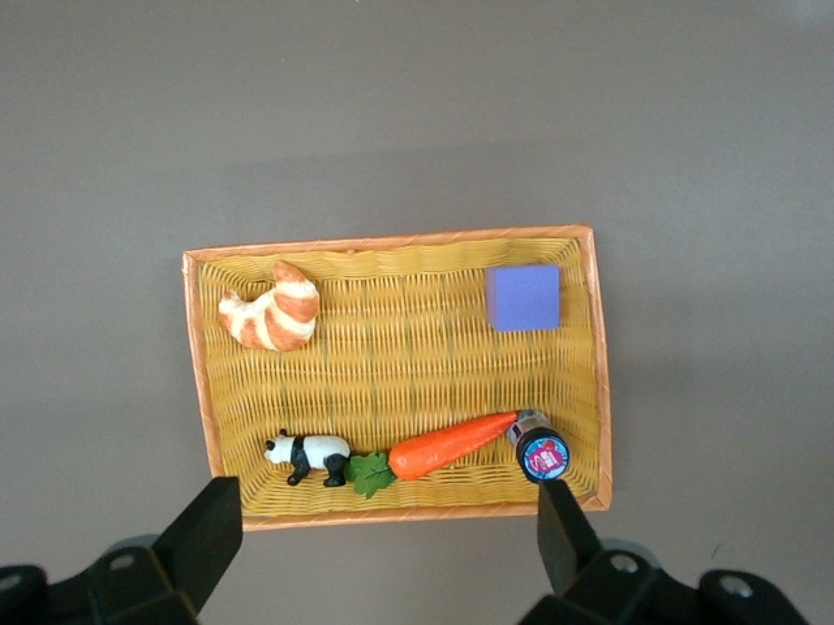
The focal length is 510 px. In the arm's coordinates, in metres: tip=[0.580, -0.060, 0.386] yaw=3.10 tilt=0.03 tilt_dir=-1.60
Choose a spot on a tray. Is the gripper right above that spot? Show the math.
Tray: pixel (391, 384)
Spot straight below the gripper: (412, 355)
Offset right in the image ≈ -0.023 m
Offset up in the image ≈ -0.032 m
Image right, in the arm's axes = (cos(yaw), sin(yaw)) = (cos(3.10), sin(3.10)) = (-0.999, 0.042)
Image up, in the arm's axes = (-sin(yaw), cos(yaw)) = (-0.042, -0.999)
Move = offset right × image right + offset up × image up = -0.023 × (-0.999, 0.042) + (-0.032) × (-0.042, -0.999) = (0.024, 0.031) m
Target = tip + move = (0.580, -0.060) + (0.024, 0.031) = (0.604, -0.029) m
Distance to move = √(0.024² + 0.031²) = 0.039 m
Lined up (within 0.02 m)? 0.039 ≥ 0.02, so no
